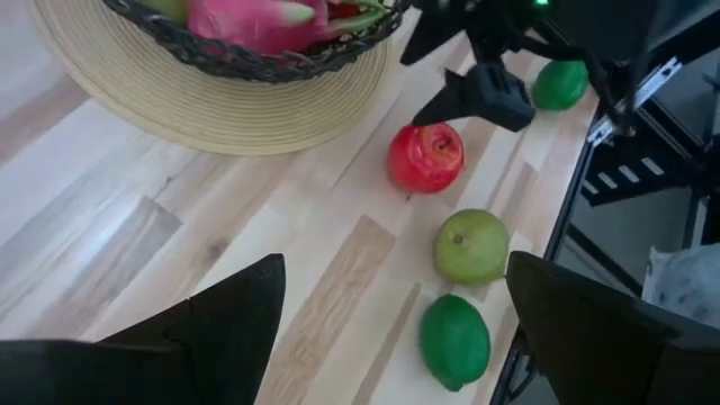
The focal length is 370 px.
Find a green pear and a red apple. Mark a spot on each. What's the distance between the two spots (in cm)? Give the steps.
Green pear: pixel (470, 252), depth ≈ 36.2 cm
Red apple: pixel (425, 156), depth ≈ 36.4 cm
Offset in the image plane ≈ 10.5 cm
Depth offset = 36.4 − 36.2 = 0.2 cm
Total distance = √(offset in the image plane² + depth offset²) = √(10.5² + 0.2²) = 10.5 cm
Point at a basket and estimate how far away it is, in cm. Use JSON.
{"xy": [226, 61], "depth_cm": 29.0}
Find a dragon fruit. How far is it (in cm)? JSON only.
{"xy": [271, 27], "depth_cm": 28.7}
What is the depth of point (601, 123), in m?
0.565
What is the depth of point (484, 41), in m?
0.274
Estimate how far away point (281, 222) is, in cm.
35.7
